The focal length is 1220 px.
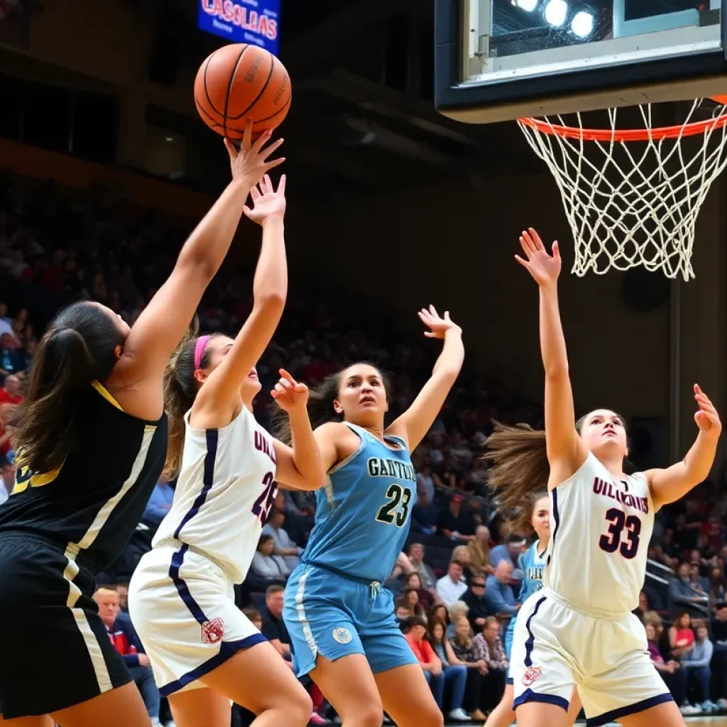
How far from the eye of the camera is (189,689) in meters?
3.80

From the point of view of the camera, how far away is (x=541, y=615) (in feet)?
14.6

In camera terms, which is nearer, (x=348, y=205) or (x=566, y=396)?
(x=566, y=396)

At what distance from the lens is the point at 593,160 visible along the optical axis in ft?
43.1

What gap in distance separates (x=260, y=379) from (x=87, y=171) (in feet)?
14.3

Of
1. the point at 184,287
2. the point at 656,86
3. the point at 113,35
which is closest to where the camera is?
the point at 184,287

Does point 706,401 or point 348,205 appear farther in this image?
point 348,205

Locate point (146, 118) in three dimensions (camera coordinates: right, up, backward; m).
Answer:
(-2.90, 3.28, -16.28)

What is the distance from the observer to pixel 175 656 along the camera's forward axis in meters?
3.66

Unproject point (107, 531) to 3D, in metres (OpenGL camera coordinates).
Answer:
(-0.62, -0.40, -2.93)

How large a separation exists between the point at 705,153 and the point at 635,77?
2.91 m

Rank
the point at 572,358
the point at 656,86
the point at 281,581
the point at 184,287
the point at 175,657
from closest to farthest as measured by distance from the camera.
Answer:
the point at 184,287 → the point at 175,657 → the point at 656,86 → the point at 281,581 → the point at 572,358

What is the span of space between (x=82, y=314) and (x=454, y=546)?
9.11 meters

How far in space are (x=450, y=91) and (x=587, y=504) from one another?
5.56 ft

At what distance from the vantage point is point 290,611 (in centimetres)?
455

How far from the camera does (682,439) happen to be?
17.3 metres

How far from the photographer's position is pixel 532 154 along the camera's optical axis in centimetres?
1695

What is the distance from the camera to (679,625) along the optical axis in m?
11.4

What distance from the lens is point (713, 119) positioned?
22.0 feet

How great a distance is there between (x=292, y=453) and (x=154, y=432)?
1.33m

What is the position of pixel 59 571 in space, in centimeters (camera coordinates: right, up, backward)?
(-71, -49, -284)

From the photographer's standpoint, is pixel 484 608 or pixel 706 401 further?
pixel 484 608

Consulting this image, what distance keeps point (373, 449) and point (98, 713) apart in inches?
81.4
